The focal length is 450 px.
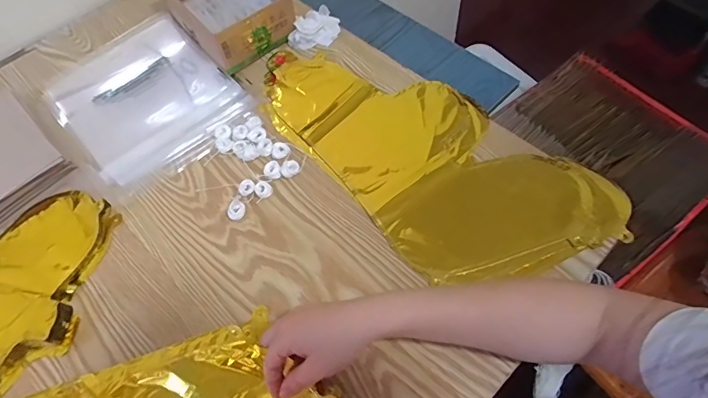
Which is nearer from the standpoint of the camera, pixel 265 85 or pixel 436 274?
pixel 436 274

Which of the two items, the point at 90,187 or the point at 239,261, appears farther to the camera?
the point at 90,187

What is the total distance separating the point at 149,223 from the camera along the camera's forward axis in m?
0.532

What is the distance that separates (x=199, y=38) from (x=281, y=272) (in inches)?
14.77

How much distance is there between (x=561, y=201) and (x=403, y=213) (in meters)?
0.178

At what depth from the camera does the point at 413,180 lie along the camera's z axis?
0.538 meters

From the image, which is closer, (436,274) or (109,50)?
(436,274)

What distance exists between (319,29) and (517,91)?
2.360ft

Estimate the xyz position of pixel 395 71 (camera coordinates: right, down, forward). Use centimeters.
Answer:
(5.8, -17.7, 63.2)

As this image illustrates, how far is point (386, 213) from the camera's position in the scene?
1.689 ft

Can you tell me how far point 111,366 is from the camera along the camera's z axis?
1.483 ft

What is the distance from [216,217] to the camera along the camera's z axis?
1.738 ft

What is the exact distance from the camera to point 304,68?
64.3 cm

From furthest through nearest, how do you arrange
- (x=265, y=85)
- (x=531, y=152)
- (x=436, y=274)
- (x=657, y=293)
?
(x=657, y=293) > (x=265, y=85) > (x=531, y=152) > (x=436, y=274)

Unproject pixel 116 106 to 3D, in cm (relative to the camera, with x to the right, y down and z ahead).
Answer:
(-32.5, -12.7, 62.3)

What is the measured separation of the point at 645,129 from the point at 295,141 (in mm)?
743

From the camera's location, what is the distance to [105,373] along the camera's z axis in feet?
1.470

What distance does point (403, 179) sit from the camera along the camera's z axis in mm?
538

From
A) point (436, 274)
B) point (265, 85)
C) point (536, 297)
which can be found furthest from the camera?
point (265, 85)

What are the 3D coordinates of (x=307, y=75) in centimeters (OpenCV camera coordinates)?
(-6.5, -17.3, 63.5)

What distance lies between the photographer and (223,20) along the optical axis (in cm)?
66.1

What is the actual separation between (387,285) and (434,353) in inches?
3.19

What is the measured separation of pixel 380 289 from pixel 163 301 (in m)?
0.231
